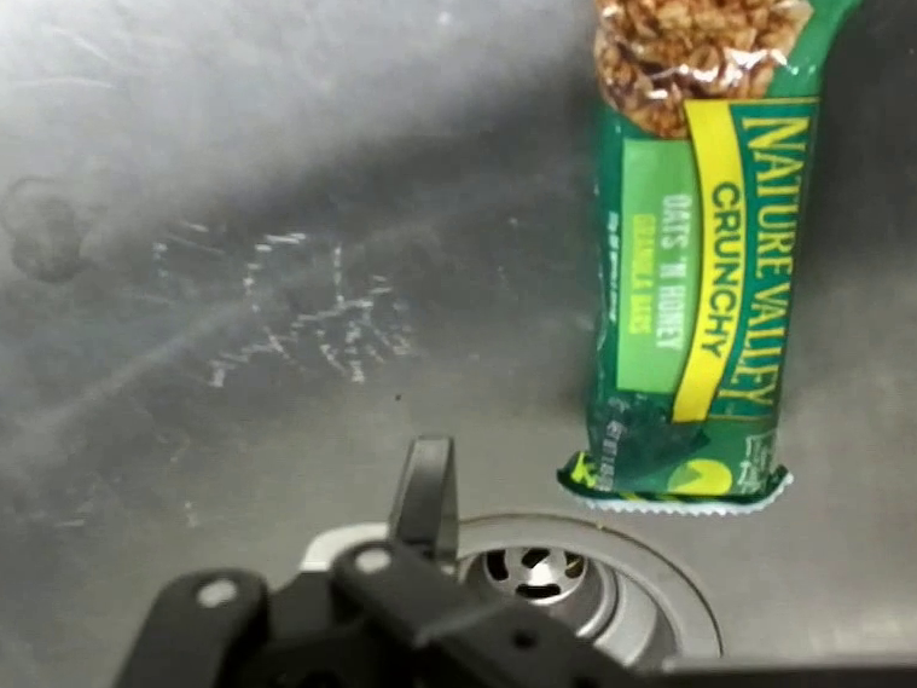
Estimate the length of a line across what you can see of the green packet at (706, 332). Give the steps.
Physical size ≈ 9.9 cm
Edge pixels: (695, 512), (726, 46)
Apparent size = √((726 - 695)² + (512 - 46)²) = 467 px
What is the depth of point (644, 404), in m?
0.188
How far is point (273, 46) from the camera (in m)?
0.178
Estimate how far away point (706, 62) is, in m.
0.158
